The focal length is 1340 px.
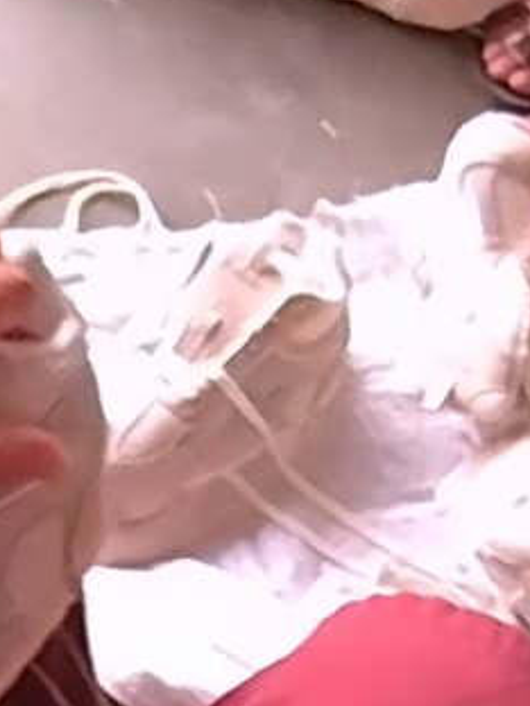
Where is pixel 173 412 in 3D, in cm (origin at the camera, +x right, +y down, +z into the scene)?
(-6.1, 4.0, 88.7)

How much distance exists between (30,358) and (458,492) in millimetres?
488

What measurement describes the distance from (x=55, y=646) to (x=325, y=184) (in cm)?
65.7

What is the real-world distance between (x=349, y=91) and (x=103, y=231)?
0.234 metres

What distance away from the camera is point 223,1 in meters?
1.134

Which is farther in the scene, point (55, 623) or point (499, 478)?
point (499, 478)

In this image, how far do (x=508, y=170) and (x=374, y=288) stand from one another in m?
0.183

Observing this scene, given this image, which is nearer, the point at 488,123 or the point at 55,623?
the point at 55,623

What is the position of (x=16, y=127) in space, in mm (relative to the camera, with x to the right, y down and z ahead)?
(-194, -176, 1046)

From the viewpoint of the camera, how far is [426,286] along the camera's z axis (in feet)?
3.029

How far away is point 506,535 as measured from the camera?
0.833 m

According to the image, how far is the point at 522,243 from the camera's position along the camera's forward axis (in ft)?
2.875

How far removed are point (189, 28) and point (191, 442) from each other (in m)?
0.392

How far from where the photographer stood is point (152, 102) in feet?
3.512

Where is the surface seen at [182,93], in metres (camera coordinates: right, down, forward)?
(-0.066, -0.208, 1.075)

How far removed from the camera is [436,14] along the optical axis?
109.2 cm

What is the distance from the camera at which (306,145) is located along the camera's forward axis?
3.497 ft

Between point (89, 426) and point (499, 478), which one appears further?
point (499, 478)

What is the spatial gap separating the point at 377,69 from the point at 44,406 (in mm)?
710

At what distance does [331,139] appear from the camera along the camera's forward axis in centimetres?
106.7

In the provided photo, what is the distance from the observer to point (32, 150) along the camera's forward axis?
3.412ft
